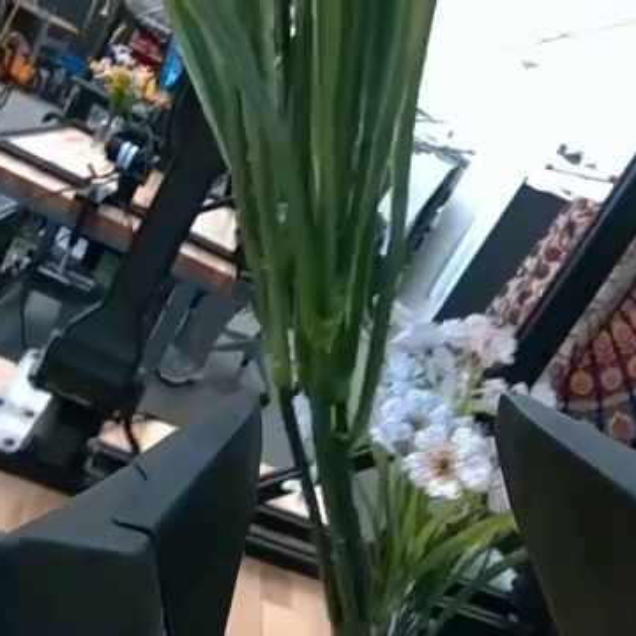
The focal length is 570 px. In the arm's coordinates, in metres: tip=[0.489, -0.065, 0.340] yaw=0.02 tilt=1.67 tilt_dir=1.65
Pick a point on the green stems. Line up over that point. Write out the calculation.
Green stems: at (322, 265)
Spot straight below the gripper: below the picture
Offset right in the picture ≈ -0.025 m
Offset up in the picture ≈ 0.008 m
Picture right, in the arm's axes = (cos(yaw), sin(yaw)) = (cos(0.02), sin(0.02)) = (1.000, 0.020)
Picture up, in the arm's axes = (-sin(yaw), cos(yaw)) = (-0.020, 1.000)
Move = offset right × picture right + offset up × picture up = -0.025 × (1.000, 0.020) + 0.008 × (-0.020, 1.000) = (-0.025, 0.007) m
Goal = tip + move = (0.489, -0.065) + (-0.025, 0.007) = (0.464, -0.058) m
Distance to move = √((-0.025)² + 0.007²) = 0.026 m
Already lined up (within 0.02 m)? 0.026 ≥ 0.02, so no
